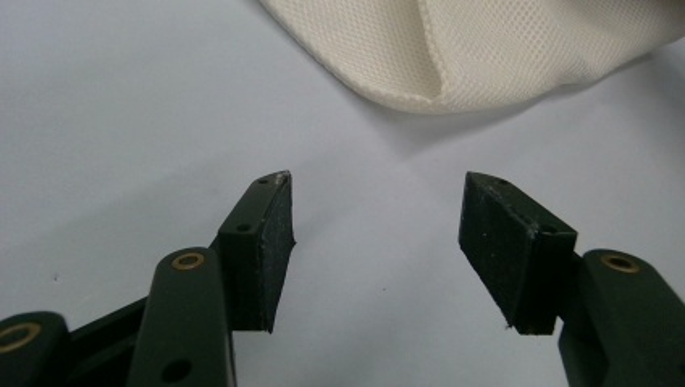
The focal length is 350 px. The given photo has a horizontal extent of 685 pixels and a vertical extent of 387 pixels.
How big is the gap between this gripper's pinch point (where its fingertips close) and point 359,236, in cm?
4.8

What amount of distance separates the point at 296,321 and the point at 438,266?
0.233 feet

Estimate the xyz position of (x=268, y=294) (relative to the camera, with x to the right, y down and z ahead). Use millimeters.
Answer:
(-16, 22, 78)

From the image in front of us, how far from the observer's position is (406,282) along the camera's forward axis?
0.510 feet

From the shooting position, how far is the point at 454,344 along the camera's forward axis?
152mm

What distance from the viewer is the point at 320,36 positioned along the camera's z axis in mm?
184

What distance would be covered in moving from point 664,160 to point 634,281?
0.906 feet

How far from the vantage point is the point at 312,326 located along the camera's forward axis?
136 mm

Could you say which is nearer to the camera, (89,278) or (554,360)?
(89,278)

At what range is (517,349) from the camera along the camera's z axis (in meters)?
0.162

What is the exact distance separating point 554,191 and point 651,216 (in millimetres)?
84

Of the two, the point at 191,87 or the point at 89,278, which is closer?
the point at 89,278

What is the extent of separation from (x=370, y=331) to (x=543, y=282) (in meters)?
0.083

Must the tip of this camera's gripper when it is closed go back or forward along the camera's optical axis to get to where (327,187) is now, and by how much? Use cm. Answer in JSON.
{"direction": "forward", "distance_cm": 4.8}

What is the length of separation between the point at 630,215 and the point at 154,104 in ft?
0.932

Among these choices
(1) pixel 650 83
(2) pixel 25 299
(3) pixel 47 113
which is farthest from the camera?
(1) pixel 650 83

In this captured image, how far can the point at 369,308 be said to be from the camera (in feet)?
0.478

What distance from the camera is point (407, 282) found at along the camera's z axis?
0.156 meters

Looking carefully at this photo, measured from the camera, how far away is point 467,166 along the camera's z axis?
193 millimetres

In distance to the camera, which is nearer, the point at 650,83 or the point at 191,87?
the point at 191,87

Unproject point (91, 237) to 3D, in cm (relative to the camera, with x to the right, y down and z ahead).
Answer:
(-8.8, 1.6, 12.2)

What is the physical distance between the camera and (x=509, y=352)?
16.0 centimetres

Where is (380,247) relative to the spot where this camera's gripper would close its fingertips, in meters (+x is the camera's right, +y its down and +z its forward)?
(0.007, 0.022, 0.046)

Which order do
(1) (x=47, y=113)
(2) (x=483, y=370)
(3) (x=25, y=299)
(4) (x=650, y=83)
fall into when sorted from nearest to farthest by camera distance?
1. (3) (x=25, y=299)
2. (1) (x=47, y=113)
3. (2) (x=483, y=370)
4. (4) (x=650, y=83)

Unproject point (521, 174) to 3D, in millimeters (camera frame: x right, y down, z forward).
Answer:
(105, -11, 206)

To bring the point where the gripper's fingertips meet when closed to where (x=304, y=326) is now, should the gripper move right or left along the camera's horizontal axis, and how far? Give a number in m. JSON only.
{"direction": "left", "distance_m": 0.025}

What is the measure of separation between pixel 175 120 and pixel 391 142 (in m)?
0.102
